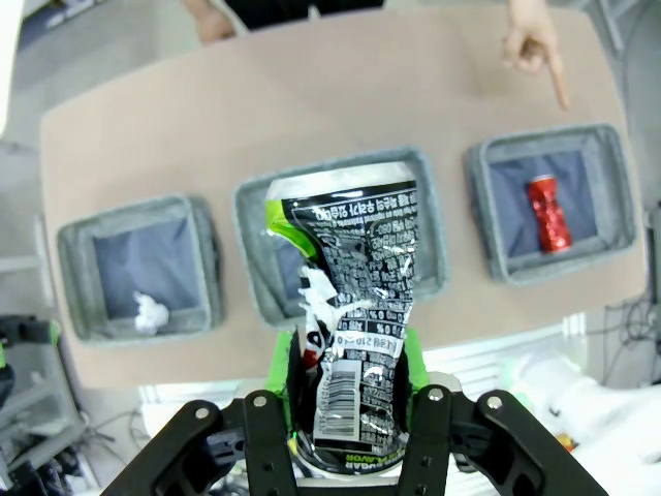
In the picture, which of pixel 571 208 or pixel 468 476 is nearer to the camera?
pixel 571 208

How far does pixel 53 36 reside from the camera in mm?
1549

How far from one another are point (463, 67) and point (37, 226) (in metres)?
2.037

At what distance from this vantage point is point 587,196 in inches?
22.38

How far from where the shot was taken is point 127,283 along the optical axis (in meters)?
0.624

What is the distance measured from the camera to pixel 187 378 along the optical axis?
63.3 centimetres

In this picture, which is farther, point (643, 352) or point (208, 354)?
point (643, 352)

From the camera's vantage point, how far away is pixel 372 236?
107mm

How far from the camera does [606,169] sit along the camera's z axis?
54.3cm

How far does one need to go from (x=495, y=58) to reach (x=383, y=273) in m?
0.646

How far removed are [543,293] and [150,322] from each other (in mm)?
678

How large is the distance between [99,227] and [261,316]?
36.1cm

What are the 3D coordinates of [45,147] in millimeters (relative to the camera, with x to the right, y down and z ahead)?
(-604, -235, 621)

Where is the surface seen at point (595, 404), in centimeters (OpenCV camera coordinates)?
(45.0, 24.9, 49.6)

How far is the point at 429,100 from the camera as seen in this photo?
0.580 meters

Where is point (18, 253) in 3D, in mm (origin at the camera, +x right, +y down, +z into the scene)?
(-1719, -22, 1585)

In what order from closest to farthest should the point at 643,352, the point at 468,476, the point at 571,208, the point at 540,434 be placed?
the point at 540,434
the point at 571,208
the point at 468,476
the point at 643,352

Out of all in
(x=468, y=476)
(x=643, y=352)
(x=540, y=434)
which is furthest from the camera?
(x=643, y=352)

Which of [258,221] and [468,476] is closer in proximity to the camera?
[258,221]

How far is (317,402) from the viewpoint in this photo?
11.6 cm

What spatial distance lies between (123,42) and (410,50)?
169.6 cm

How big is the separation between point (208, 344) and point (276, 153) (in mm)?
345

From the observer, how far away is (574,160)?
564 mm
